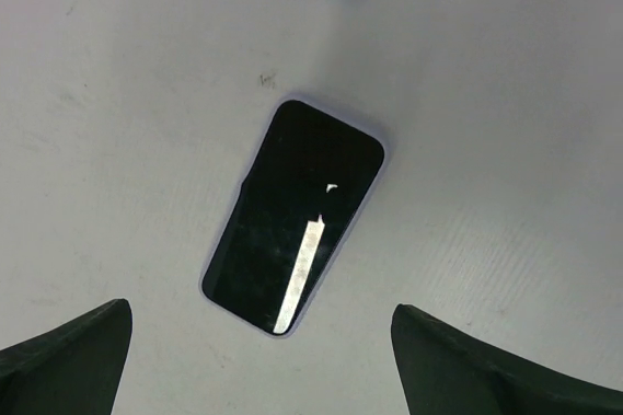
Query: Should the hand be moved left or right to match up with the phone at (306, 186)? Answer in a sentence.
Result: The side of the gripper that the phone at (306, 186) is on is the right.
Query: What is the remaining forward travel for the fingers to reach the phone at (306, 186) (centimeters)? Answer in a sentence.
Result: Along the tool axis, the phone at (306, 186) sits beyond the tool tip by 12.4 cm.
